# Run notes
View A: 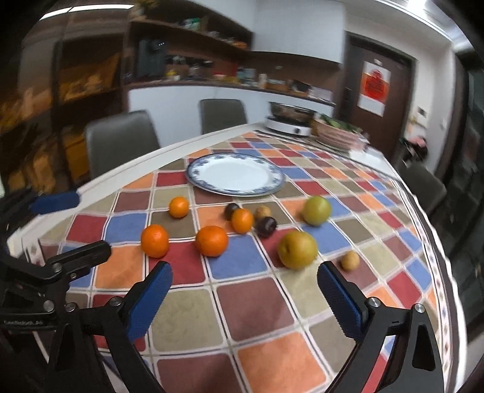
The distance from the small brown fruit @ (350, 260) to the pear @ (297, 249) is 87 mm.
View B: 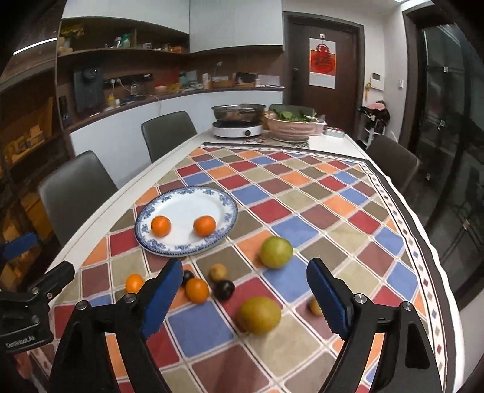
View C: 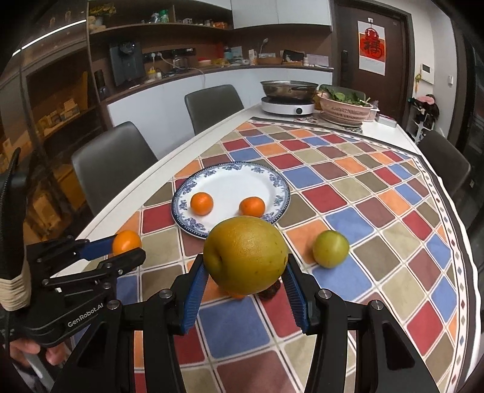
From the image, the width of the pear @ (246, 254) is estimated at 44 mm.
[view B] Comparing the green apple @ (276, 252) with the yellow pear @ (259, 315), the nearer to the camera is the yellow pear.
